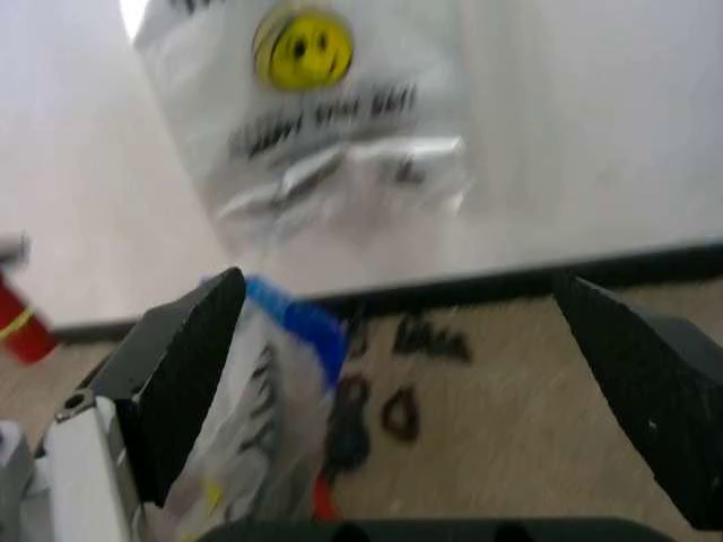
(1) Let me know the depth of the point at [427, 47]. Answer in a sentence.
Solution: The point at [427, 47] appears at a camera distance of 35.3 cm.
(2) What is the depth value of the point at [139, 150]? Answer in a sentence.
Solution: Along the camera's viewing axis, the point at [139, 150] is 54.0 cm out.
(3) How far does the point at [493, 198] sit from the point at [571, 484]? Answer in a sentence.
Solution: distance from the point at [571, 484] to the point at [493, 198] is roughly 28.0 cm
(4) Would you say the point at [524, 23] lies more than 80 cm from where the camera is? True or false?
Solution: false
